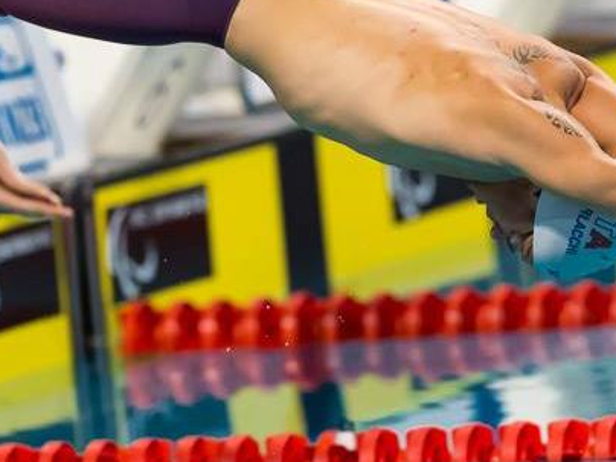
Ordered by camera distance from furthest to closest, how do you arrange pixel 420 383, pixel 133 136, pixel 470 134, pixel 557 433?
pixel 133 136 → pixel 420 383 → pixel 557 433 → pixel 470 134

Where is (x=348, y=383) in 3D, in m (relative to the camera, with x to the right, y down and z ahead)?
(0.14, 0.52, 18.76)

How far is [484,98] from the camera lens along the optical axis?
11.3m

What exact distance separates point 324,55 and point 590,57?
47.9 feet

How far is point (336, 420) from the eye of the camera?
56.8 feet

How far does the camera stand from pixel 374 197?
2384 centimetres

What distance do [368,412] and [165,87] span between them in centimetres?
486

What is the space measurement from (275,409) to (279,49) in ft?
21.0

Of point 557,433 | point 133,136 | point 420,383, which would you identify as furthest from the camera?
point 133,136

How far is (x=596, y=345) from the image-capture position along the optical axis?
63.2 feet

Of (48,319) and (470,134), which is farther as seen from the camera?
(48,319)

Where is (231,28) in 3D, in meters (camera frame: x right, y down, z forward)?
(-0.16, -0.43, 11.67)

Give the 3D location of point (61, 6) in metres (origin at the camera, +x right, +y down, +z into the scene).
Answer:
(-0.53, -0.48, 11.79)

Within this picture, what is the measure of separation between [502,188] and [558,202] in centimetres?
60

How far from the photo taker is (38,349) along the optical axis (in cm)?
2029

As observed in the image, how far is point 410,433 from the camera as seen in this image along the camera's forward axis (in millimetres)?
15541

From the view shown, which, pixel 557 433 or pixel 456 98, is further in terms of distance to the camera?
pixel 557 433

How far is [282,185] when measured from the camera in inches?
900

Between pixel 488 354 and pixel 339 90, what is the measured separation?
779 cm

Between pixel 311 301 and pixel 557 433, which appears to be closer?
pixel 557 433

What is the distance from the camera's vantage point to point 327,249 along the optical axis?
917 inches

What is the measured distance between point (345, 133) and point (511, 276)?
10.6 m

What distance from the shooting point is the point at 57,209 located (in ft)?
38.2
